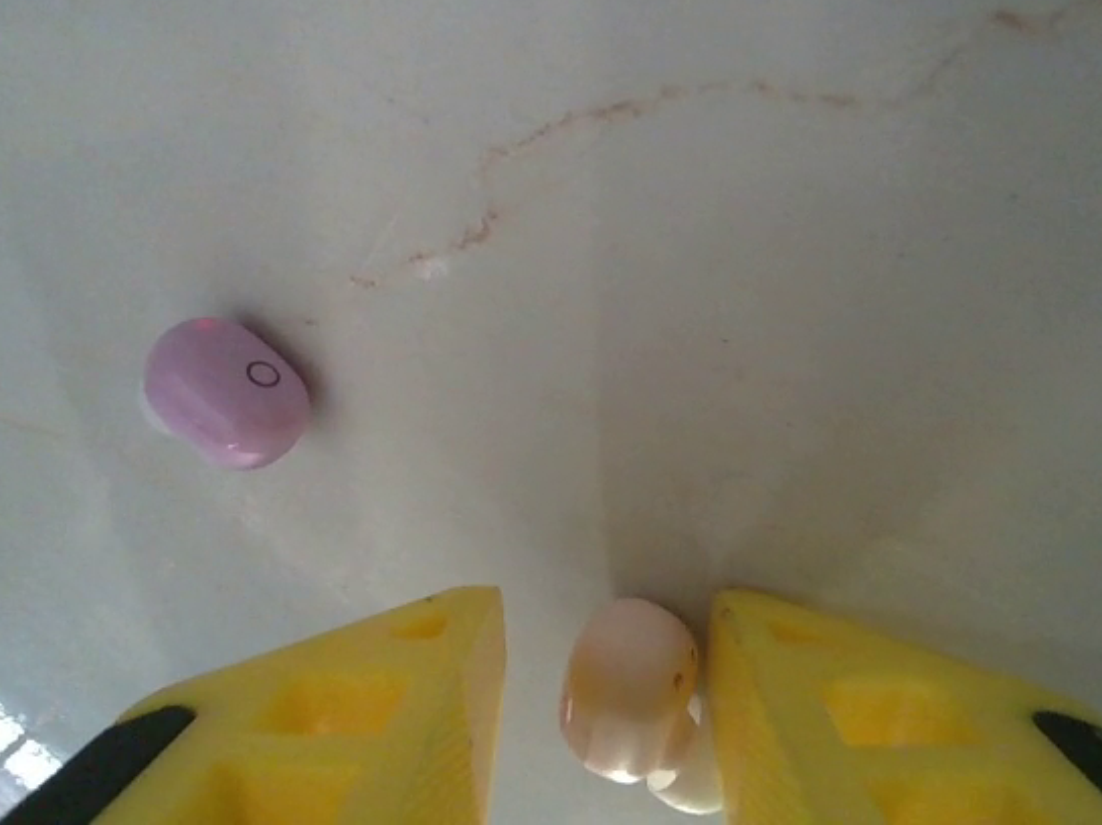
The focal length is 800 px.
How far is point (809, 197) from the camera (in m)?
0.068
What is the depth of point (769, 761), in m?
0.066
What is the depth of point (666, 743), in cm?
8.5
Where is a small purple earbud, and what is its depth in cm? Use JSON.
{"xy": [221, 389], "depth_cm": 9.5}
